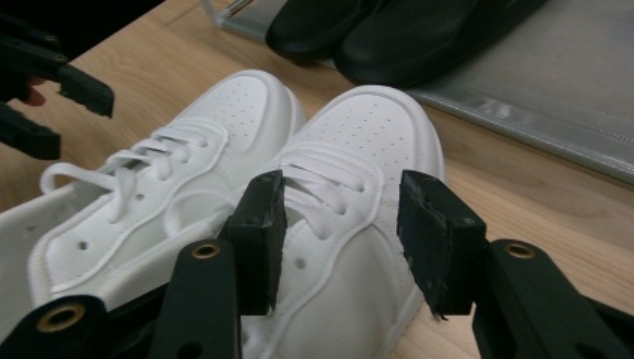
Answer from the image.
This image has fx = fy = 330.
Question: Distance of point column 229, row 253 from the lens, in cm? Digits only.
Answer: 6.8

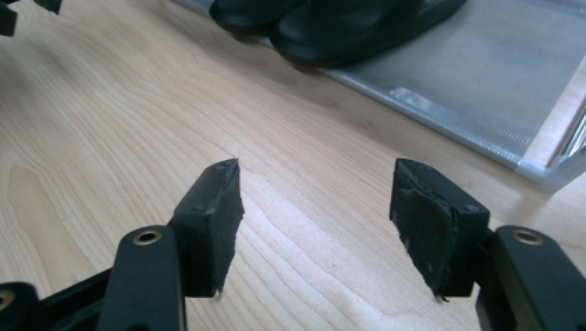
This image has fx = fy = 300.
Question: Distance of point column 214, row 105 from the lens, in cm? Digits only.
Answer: 26.6

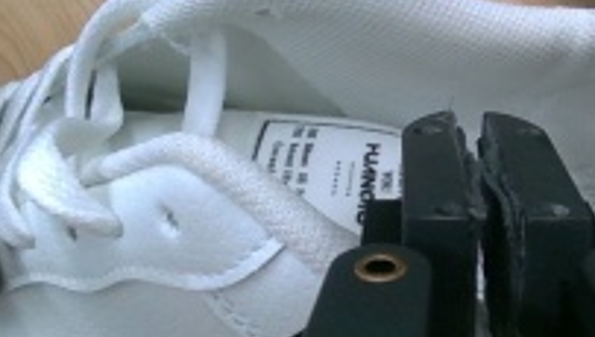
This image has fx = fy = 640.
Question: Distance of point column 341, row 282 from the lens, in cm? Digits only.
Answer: 7.0

